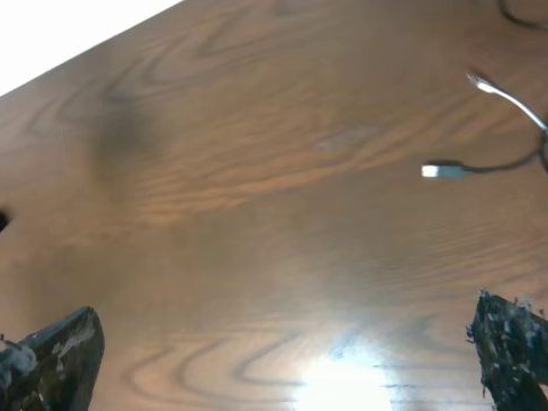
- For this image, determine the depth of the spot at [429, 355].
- 40.7 centimeters.
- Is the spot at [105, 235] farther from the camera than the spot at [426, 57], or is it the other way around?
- The spot at [105, 235].
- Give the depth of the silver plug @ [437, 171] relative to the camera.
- 42.0 centimeters.
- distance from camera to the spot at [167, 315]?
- 54.7 centimeters.
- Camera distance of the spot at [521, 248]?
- 38.3 centimeters.
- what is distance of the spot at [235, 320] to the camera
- 50.3 centimeters.
